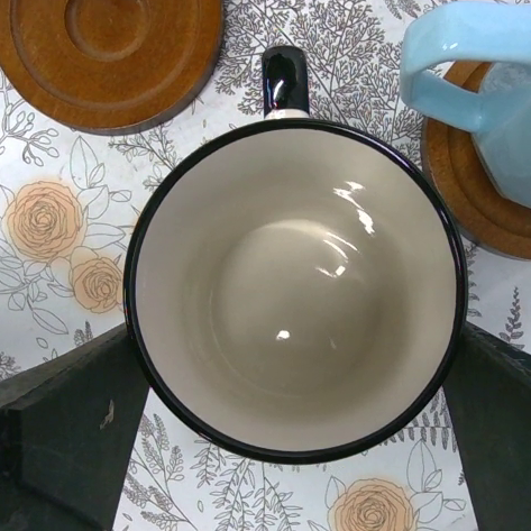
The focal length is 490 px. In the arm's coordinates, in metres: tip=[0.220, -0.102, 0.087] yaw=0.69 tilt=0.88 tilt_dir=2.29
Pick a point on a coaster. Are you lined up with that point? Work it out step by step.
Coaster: at (528, 234)
Going straight down, the gripper lands at: (293, 326)
Gap right in the image ≈ 0.104 m
Gap up in the image ≈ 0.033 m
Image right, in the arm's axes = (cos(yaw), sin(yaw)) = (cos(0.69), sin(0.69)) = (0.771, 0.637)
Image up, in the arm's axes = (-sin(yaw), cos(yaw)) = (-0.637, 0.771)
Move = gap right · image right + gap up · image up = 0.104 · (0.771, 0.637) + 0.033 · (-0.637, 0.771) = (0.059, 0.092) m
Goal = tip + move = (0.220, -0.102) + (0.059, 0.092) = (0.279, -0.010) m
Length of the move = √(0.059² + 0.092²) = 0.109 m
Lined up (within 0.02 m)? 0.109 ≥ 0.02, so no
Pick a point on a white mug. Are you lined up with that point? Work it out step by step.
White mug: at (296, 275)
Going straight down, the gripper lands at: (293, 326)
Gap right in the image ≈ 0.001 m
Gap up in the image ≈ 0.016 m
Image right, in the arm's axes = (cos(yaw), sin(yaw)) = (cos(0.69), sin(0.69)) = (0.771, 0.637)
Image up, in the arm's axes = (-sin(yaw), cos(yaw)) = (-0.637, 0.771)
Move = gap right · image right + gap up · image up = 0.001 · (0.771, 0.637) + 0.016 · (-0.637, 0.771) = (-0.009, 0.013) m
Goal = tip + move = (0.220, -0.102) + (-0.009, 0.013) = (0.211, -0.089) m
Length of the move = √((-0.009)² + 0.013²) = 0.016 m
Lined up (within 0.02 m)? 0.016 < 0.02, so yes
